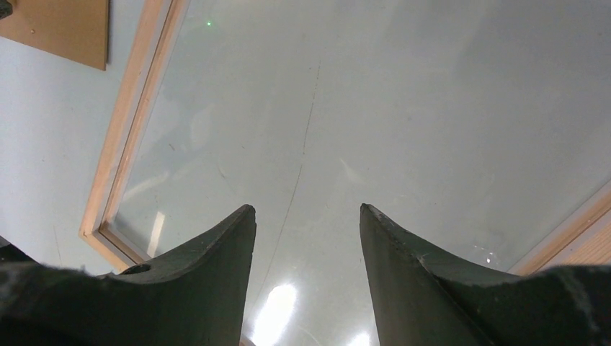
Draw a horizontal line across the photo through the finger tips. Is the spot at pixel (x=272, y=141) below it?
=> no
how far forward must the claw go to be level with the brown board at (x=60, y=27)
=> about 19.8 centimeters
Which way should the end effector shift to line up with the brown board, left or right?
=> left
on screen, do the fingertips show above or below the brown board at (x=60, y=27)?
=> below
